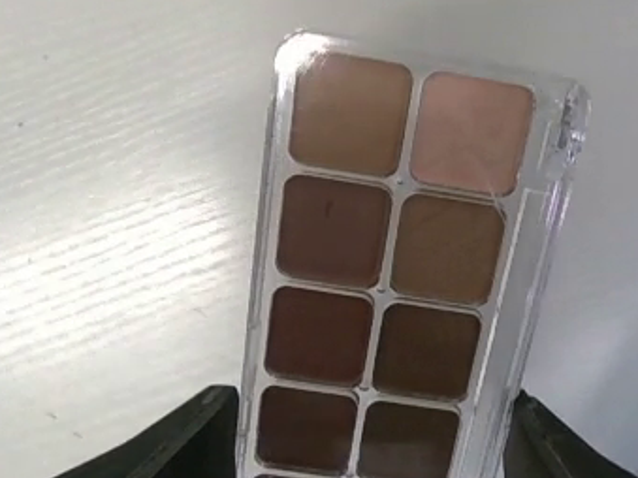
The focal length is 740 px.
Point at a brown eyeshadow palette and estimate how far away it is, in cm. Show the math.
Position in the image: (388, 243)
Edge pixels: (247, 335), (523, 369)
Size in the image = sqrt((523 - 247)^2 + (369 - 335)^2) = 278 px
Physical size: about 5.3 cm
Distance from the camera = focal length * physical size / size in the image = 740 * 5.3 / 278 = 14.1 cm
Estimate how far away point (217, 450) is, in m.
0.130
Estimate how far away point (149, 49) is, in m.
0.235
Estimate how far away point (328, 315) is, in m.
0.137
